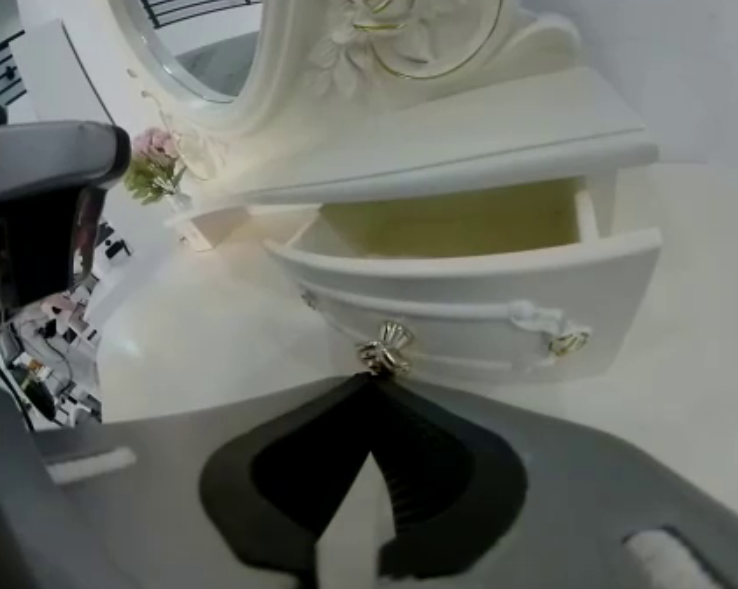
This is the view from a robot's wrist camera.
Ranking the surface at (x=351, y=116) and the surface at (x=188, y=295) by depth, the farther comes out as the surface at (x=188, y=295).
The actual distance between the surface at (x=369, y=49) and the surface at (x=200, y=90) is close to 0.37 m.
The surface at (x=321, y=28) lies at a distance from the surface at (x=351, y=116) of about 0.09 m.
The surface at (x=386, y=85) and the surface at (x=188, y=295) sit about 0.36 m from each other.
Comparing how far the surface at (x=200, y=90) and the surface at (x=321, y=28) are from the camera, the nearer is the surface at (x=321, y=28).
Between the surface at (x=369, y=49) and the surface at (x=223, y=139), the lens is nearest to the surface at (x=369, y=49).
